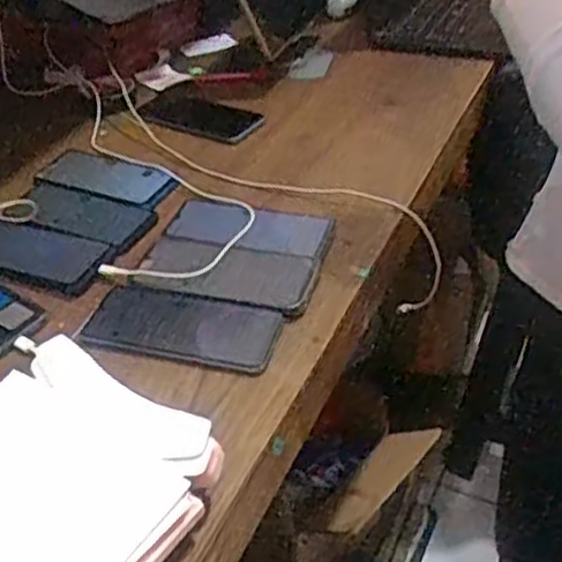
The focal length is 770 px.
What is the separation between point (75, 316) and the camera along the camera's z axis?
2.172 feet

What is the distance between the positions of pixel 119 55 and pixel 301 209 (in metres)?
0.415

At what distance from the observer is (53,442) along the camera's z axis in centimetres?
52.6

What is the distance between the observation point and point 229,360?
2.013ft

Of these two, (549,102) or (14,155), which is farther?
(14,155)

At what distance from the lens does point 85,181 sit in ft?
2.756

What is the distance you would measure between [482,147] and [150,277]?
380 mm

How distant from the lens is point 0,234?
0.745 meters

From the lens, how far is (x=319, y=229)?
0.737 m

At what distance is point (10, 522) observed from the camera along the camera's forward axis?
489mm

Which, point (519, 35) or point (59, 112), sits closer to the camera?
point (519, 35)

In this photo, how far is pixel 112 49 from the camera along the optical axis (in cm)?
102.4

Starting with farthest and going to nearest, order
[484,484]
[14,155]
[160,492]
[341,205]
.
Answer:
1. [484,484]
2. [14,155]
3. [341,205]
4. [160,492]

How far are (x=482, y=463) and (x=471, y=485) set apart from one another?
43 mm

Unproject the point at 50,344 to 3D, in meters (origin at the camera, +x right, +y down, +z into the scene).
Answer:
(-0.171, 0.047, 0.560)

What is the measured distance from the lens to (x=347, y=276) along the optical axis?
0.708m

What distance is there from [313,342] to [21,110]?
49.9cm

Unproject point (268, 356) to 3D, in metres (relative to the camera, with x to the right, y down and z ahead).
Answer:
(-0.011, 0.060, 0.623)

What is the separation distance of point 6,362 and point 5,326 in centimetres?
4.4

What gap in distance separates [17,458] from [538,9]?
48.3 cm

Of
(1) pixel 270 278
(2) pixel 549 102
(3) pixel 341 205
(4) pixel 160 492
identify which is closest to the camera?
(4) pixel 160 492

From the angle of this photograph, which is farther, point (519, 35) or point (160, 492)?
point (519, 35)

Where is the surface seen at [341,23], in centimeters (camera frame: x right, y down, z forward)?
(9.1, -39.4, 118.9)
